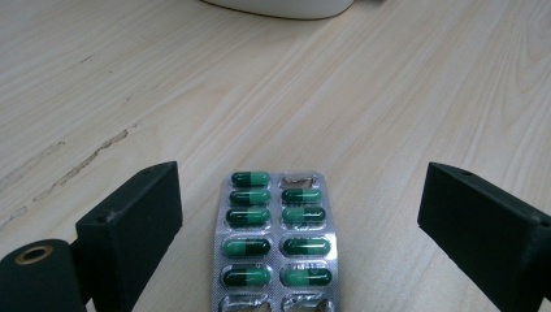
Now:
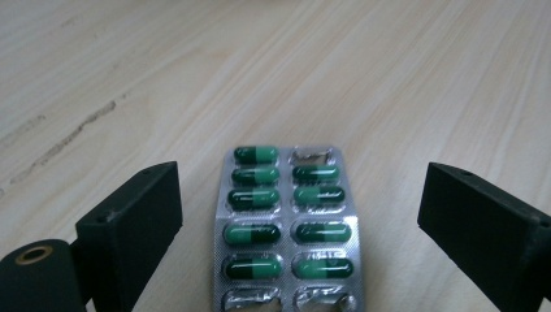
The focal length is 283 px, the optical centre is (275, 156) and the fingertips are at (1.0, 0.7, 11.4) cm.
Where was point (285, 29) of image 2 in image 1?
[278, 69]
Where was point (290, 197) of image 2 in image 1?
[279, 216]
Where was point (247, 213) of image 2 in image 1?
[242, 230]
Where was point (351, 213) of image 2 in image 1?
[330, 231]
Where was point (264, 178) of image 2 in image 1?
[257, 199]
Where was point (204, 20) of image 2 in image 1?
[207, 59]
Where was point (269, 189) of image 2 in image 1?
[261, 208]
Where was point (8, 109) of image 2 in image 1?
[32, 135]
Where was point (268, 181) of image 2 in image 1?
[260, 202]
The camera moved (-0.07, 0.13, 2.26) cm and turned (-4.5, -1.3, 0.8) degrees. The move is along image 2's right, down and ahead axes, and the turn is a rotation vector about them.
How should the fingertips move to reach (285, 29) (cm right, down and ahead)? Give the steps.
Same point in image 1: (278, 69)
Lens distortion: small
With the camera's turn undone = (278, 69) rotated by (4.5, 1.3, -0.8) degrees = (283, 44)
Shift in y = 44 - 29 = 15 px
Pixels from centre = 44 - 156 = -112 px
Depth = (focal length * move down - pixels from centre * move ahead) / shift = (283 * 0.13 - (-112) * 2.26) / 15 = (36.79 - (-253.12)) / 15 = 289.91 / 15 = 19.3 cm
Right of the camera = (x - centre x) * depth / focal length = (285 - 275) * 19.3 / 283 = 0.7 cm
Down from the camera = (y - centre y) * depth / focal length = (29 - 156) * 19.3 / 283 = -8.7 cm
From the fingertips = (right, down, depth) - fingertips = (0.7, -8.7, 19.3) - (1.0, 0.7, 11.4) = (-0.3, -9.4, 7.9) cm
If I closed now, would that point be between the fingertips? no
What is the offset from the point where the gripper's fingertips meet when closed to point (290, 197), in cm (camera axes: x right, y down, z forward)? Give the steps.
Same point in image 1: (279, 216)
Lens distortion: small
With the camera's turn undone = (279, 216) rotated by (4.5, 1.3, -0.8) degrees = (286, 193)
Shift in x = 286 - 290 = -4 px, too small to triangulate
Depth by eye ~ 12.6 cm
Right of the camera = (x - centre x) * depth / focal length = (290 - 275) * 12.6 / 283 = 0.7 cm
Down from the camera = (y - centre y) * depth / focal length = (197 - 156) * 12.6 / 283 = 1.8 cm
From the fingertips = (right, down, depth) - fingertips = (0.7, 1.8, 12.6) - (1.0, 0.7, 11.4) = (-0.3, 1.1, 1.2) cm
If I closed now, would that point be between the fingertips? maybe
